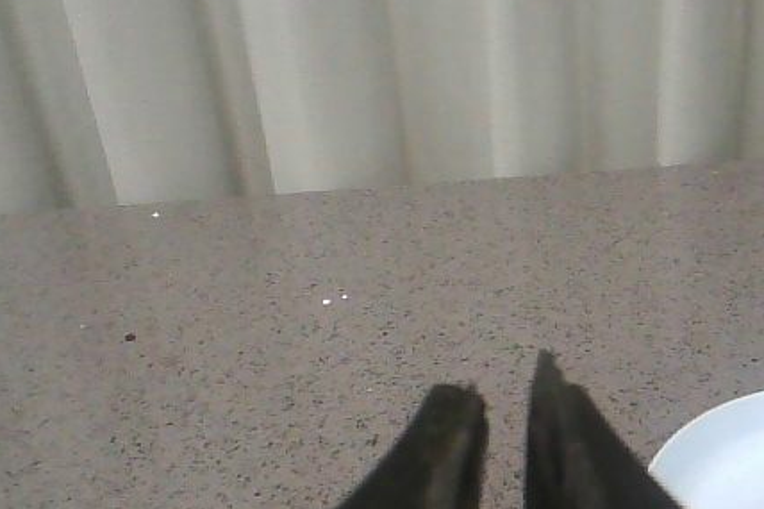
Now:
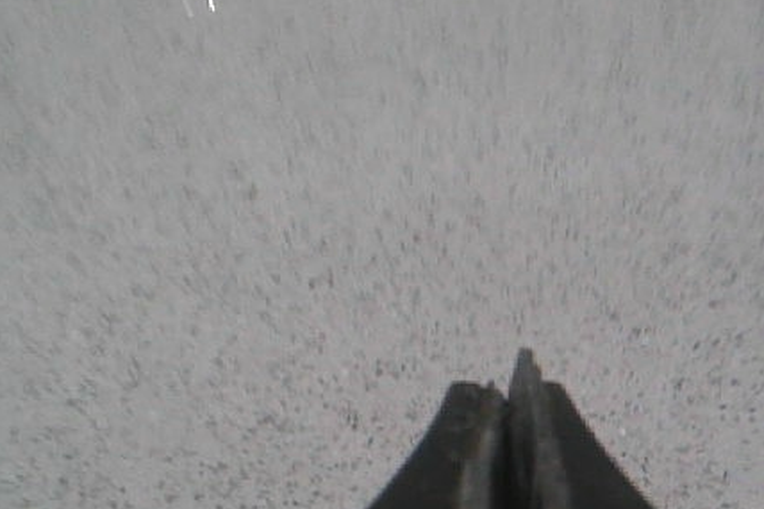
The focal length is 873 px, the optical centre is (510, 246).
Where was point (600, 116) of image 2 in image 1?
[677, 372]
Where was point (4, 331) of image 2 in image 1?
out of view
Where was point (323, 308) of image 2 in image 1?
out of view
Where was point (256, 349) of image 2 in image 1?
out of view
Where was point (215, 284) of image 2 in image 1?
out of view
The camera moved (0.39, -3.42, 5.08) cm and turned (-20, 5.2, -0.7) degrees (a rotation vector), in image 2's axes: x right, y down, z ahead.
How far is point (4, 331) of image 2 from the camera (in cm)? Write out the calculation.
In image 1: out of view, so can't triangulate
Depth by eye ≈ 31.7 cm
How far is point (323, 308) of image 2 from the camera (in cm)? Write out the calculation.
In image 1: out of view, so can't triangulate
Depth by eye ≈ 32.2 cm
